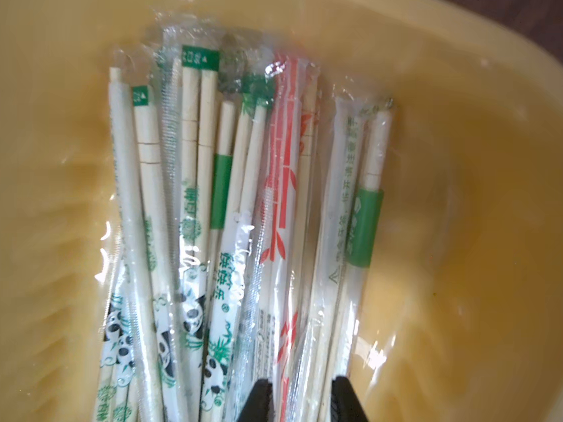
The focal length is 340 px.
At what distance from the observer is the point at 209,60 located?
0.361ft

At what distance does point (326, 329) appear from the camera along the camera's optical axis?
0.130m

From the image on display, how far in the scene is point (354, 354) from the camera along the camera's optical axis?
14.1cm

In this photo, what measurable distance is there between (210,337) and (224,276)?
28 mm

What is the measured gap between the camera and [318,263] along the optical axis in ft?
0.413

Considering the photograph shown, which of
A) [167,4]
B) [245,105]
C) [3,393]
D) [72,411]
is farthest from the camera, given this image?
[72,411]

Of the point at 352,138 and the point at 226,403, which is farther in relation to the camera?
the point at 226,403

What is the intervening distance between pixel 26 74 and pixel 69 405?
0.455ft

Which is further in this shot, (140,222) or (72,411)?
(72,411)

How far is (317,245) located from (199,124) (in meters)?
0.058

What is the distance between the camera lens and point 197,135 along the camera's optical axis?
0.386ft

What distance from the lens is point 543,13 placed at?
11.0cm

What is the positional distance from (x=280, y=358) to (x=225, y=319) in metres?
0.025

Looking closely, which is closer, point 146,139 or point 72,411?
point 146,139

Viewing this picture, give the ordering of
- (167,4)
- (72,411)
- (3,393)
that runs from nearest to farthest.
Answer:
1. (167,4)
2. (3,393)
3. (72,411)

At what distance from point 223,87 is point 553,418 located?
12.5 cm

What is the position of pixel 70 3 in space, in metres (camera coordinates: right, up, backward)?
(-0.053, 0.049, -0.090)

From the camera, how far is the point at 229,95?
0.386ft

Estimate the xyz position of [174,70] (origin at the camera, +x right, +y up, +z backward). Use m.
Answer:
(-0.034, 0.042, -0.113)

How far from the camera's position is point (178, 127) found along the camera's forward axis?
0.383 ft

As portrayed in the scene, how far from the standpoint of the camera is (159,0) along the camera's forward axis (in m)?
0.094

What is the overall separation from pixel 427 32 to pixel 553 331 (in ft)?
0.235

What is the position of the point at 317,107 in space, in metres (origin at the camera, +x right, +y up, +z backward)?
(0.013, 0.033, -0.116)
